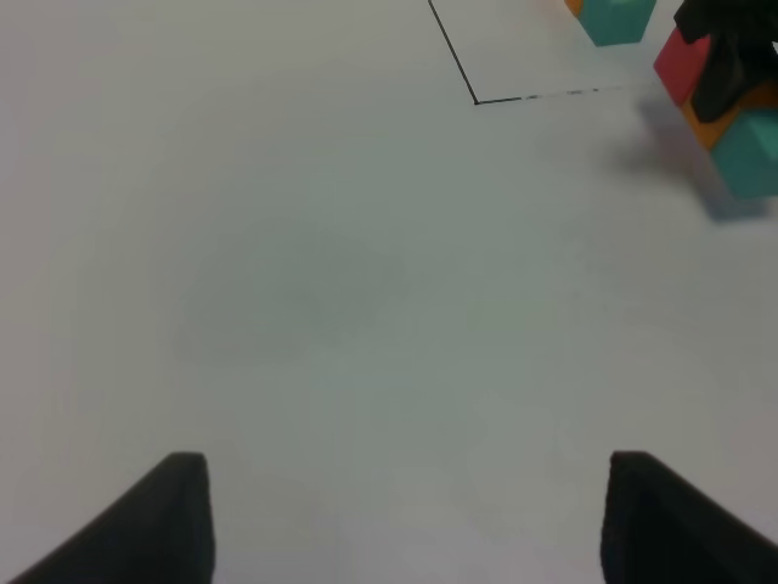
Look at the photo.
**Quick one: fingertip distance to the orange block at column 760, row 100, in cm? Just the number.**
39.3

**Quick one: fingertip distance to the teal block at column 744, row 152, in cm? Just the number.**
38.3

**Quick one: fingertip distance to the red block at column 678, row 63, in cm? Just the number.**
42.8

